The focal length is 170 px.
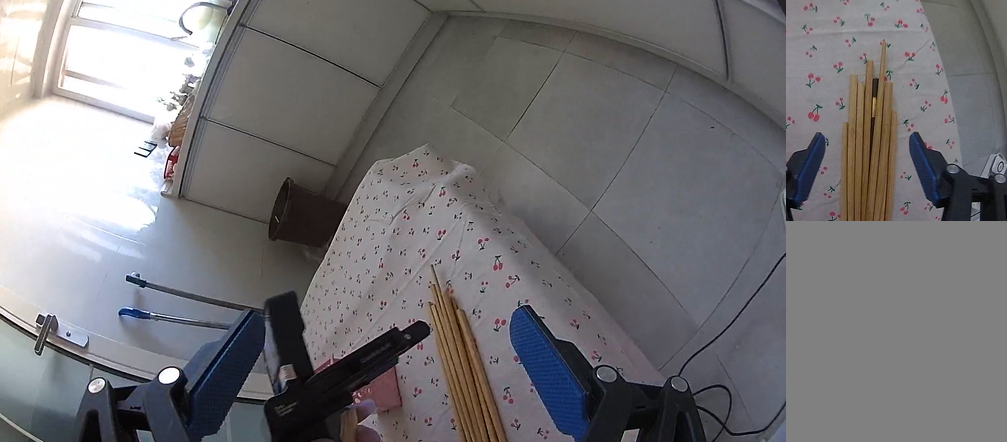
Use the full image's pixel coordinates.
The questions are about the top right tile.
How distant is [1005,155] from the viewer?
601mm

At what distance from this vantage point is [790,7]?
0.479 ft

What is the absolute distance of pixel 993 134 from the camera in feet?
1.90

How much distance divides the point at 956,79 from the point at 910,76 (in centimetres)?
39.1

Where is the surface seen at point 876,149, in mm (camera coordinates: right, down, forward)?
(-19, 39, 169)

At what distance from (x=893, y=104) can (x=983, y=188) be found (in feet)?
0.43

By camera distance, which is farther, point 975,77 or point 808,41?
point 975,77

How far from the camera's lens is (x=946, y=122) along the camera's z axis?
0.20m

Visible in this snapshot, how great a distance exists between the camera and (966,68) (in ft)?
1.82

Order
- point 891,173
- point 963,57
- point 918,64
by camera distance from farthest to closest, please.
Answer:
1. point 963,57
2. point 918,64
3. point 891,173

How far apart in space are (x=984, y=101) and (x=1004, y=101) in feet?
0.38

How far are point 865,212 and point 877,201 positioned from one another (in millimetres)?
20

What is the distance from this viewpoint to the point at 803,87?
0.506 feet

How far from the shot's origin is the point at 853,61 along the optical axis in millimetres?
173

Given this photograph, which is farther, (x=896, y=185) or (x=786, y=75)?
(x=896, y=185)

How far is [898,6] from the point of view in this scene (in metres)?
0.20

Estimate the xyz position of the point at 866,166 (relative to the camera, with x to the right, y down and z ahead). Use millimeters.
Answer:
(-29, 57, 167)

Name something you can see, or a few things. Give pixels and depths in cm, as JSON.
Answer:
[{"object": "chopsticks", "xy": [869, 157], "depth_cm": 17.0}]
